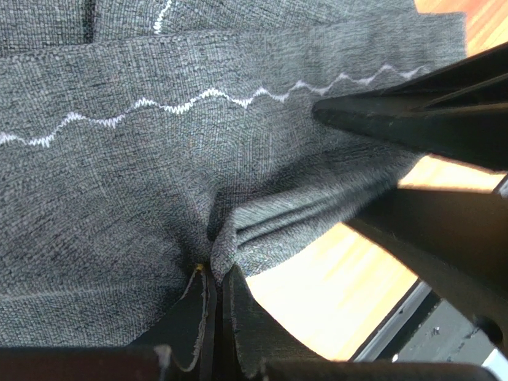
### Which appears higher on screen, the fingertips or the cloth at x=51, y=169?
the cloth at x=51, y=169

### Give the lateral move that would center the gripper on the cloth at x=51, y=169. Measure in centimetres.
left: 4.8 cm

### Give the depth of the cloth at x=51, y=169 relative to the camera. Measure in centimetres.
roughly 11.3 cm

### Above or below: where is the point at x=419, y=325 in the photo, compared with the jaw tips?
below

